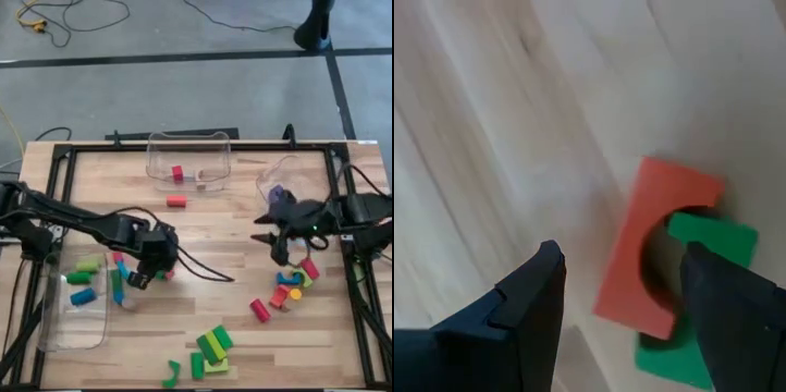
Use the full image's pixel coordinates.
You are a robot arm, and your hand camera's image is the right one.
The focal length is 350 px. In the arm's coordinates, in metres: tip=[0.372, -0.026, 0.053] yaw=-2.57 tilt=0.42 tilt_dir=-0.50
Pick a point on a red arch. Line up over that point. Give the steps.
Red arch: at (627, 255)
Where the gripper would land: (626, 254)
Offset right in the picture ≈ 0.000 m
Offset up in the picture ≈ 0.000 m
Picture right, in the arm's axes = (cos(yaw), sin(yaw)) = (cos(-2.57), sin(-2.57)) = (-0.841, -0.541)
Picture up, in the arm's axes = (-sin(yaw), cos(yaw)) = (0.541, -0.841)
Move = offset right · picture right + offset up · picture up = 0.000 · (-0.841, -0.541) + 0.000 · (0.541, -0.841) = (0.000, 0.000) m
Goal = tip + move = (0.372, -0.026) + (0.000, 0.000) = (0.372, -0.026) m
Distance to move = √(0.000² + 0.000²) = 0.000 m
Lined up before moving (within 0.02 m)? 0.000 < 0.02, so yes
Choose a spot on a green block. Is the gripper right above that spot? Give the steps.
Green block: at (725, 237)
Where the gripper would land: (626, 254)
Offset right in the picture ≈ 0.033 m
Offset up in the picture ≈ 0.006 m
Picture right, in the arm's axes = (cos(yaw), sin(yaw)) = (cos(-2.57), sin(-2.57)) = (-0.841, -0.541)
Picture up, in the arm's axes = (-sin(yaw), cos(yaw)) = (0.541, -0.841)
Move = offset right · picture right + offset up · picture up = 0.033 · (-0.841, -0.541) + 0.006 · (0.541, -0.841) = (-0.025, -0.023) m
Goal = tip + move = (0.372, -0.026) + (-0.025, -0.023) = (0.347, -0.049) m
Distance to move = √((-0.025)² + (-0.023)²) = 0.034 m
Lined up (within 0.02 m)? 0.034 ≥ 0.02, so no
